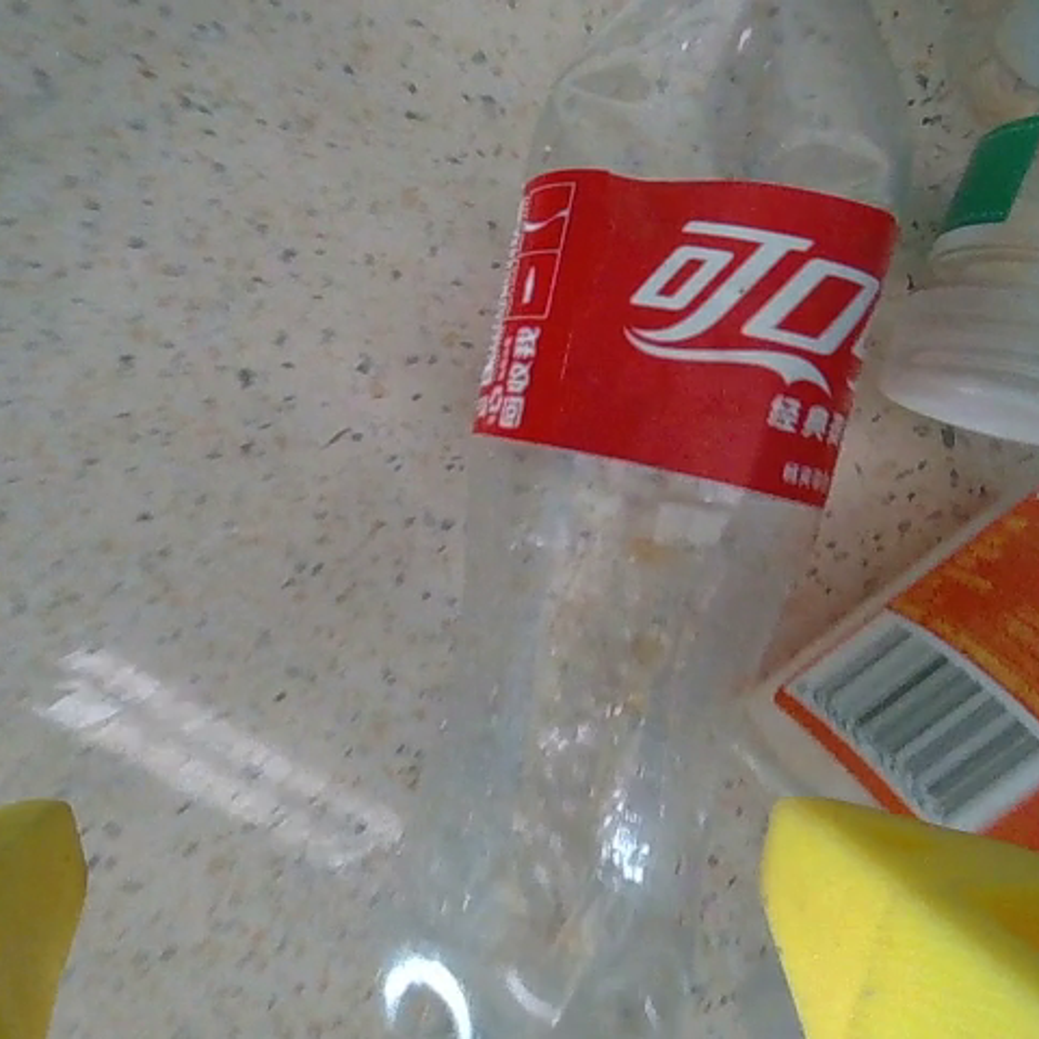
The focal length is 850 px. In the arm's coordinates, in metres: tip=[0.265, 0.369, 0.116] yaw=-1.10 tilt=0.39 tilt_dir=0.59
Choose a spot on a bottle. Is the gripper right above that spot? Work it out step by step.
Bottle: pixel (700, 250)
Going straight down, the gripper lands at: (441, 647)
Gap right in the picture ≈ 0.041 m
Gap up in the picture ≈ 0.074 m
Picture right, in the arm's axes = (cos(yaw), sin(yaw)) = (cos(-1.10), sin(-1.10)) = (0.454, -0.891)
Picture up, in the arm's axes = (-sin(yaw), cos(yaw)) = (0.891, 0.454)
Move = gap right × picture right + gap up × picture up = 0.041 × (0.454, -0.891) + 0.074 × (0.891, 0.454) = (0.085, -0.003) m
Goal = tip + move = (0.265, 0.369) + (0.085, -0.003) = (0.350, 0.366) m
Length of the move = √(0.085² + (-0.003)²) = 0.085 m
Lined up (within 0.02 m)? 0.085 ≥ 0.02, so no
